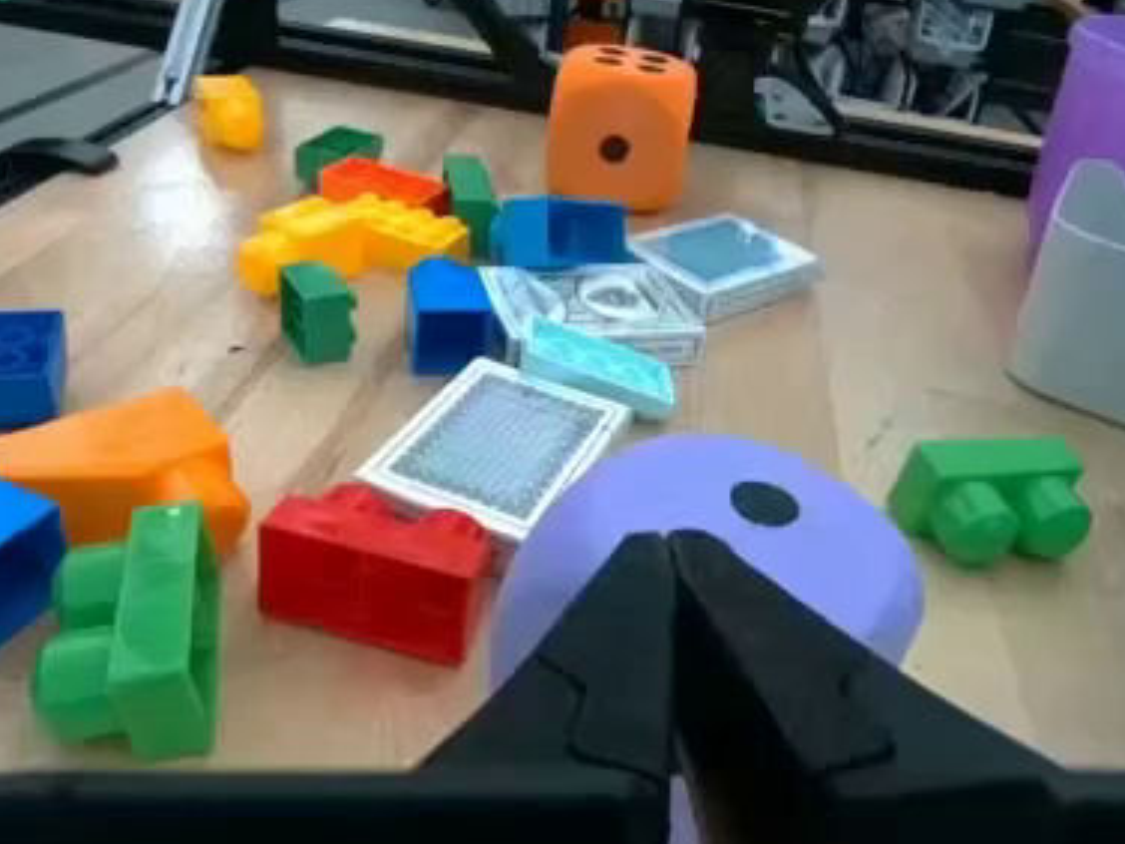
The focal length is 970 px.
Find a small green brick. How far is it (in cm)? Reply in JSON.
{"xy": [985, 498], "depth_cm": 33.5}
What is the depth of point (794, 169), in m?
0.691
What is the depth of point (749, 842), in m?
0.072
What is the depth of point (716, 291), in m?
0.466
